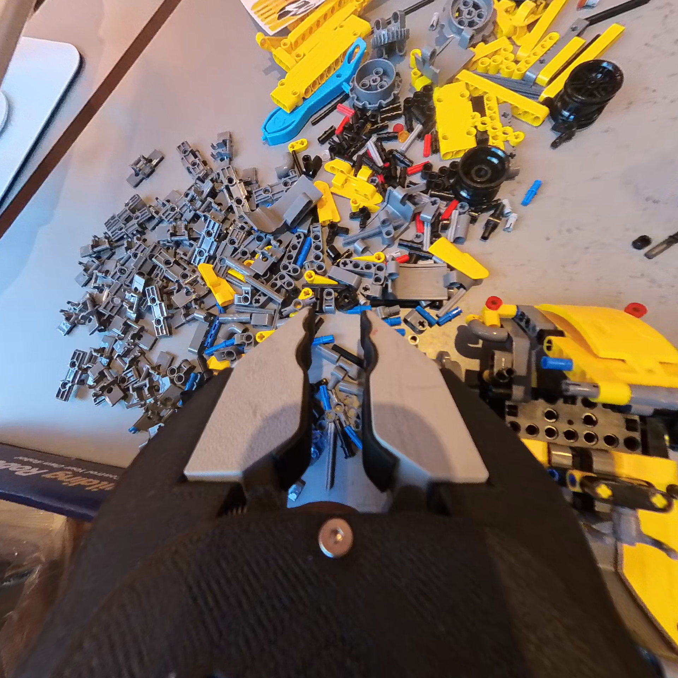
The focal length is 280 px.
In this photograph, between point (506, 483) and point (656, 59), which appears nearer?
point (506, 483)

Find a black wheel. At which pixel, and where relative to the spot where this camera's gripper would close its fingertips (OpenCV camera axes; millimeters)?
[480,172], offset (92, -93, 32)

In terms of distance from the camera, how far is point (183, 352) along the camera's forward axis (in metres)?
0.209

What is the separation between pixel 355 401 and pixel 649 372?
0.425ft

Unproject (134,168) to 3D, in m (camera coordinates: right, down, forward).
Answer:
(-0.174, -0.145, 0.242)

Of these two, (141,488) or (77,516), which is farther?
(77,516)

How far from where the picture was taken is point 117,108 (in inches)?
10.63

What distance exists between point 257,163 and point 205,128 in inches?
2.62

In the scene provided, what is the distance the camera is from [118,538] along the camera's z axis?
0.053 meters

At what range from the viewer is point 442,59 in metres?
0.208

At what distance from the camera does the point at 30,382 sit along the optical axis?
22.6 cm

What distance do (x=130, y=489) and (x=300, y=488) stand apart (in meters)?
0.130

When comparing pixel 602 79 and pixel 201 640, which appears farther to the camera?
pixel 602 79

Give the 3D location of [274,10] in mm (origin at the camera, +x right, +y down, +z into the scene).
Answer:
(-57, -287, 248)

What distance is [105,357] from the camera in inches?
8.37

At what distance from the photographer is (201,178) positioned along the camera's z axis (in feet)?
0.754

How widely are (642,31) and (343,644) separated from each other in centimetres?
36.7

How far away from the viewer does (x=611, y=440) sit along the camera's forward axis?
13.3 centimetres
